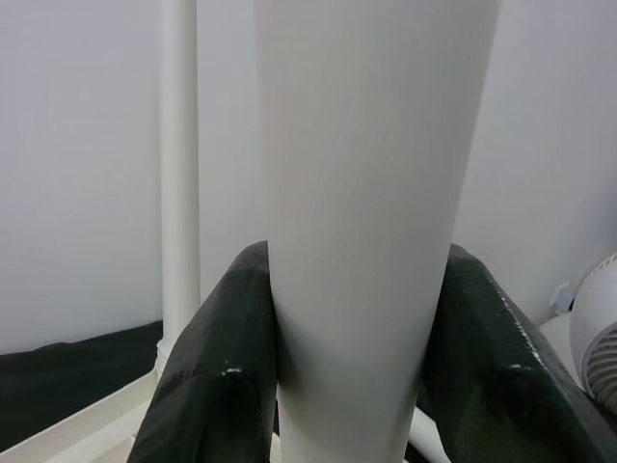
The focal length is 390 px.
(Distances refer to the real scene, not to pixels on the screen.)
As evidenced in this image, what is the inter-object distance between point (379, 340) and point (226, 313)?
0.083ft

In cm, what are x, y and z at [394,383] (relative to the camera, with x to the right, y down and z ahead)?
(1.5, 2.7, 6.9)

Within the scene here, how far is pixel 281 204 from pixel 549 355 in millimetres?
46

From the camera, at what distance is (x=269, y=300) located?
6.9cm

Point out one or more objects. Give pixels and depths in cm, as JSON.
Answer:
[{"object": "upright white table leg", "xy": [365, 175], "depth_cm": 5.6}]

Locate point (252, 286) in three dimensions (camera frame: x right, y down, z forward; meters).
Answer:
(-0.010, 0.010, 0.069)

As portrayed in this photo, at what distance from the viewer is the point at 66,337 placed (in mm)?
414

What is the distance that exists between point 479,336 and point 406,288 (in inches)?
0.50

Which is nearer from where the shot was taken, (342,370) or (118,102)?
(342,370)

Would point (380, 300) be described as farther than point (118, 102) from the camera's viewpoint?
No

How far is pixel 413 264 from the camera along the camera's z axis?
2.38 inches

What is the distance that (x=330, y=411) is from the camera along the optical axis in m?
0.073

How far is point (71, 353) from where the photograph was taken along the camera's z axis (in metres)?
0.420

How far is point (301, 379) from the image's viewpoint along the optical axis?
73 millimetres

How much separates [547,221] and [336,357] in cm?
92.0

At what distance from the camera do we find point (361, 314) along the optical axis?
62 mm

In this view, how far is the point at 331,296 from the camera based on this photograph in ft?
0.203
